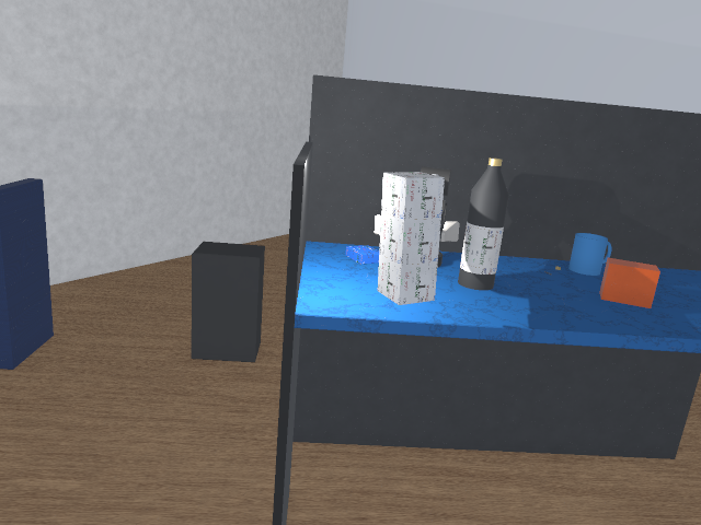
The depth of the mug near (588, 254) is 151 cm.
By my estimate, the point at (4, 246) is 234 cm from the camera.
The camera sees the point at (480, 240) at a depth of 127 cm.
Between the point at (314, 275) and the point at (60, 427), the greater distance from the camera belongs to the point at (60, 427).
The box near (410, 236) has a depth from the camera of 90 cm.
Along the camera's viewing axis, the block near (629, 282) is 128 cm out.
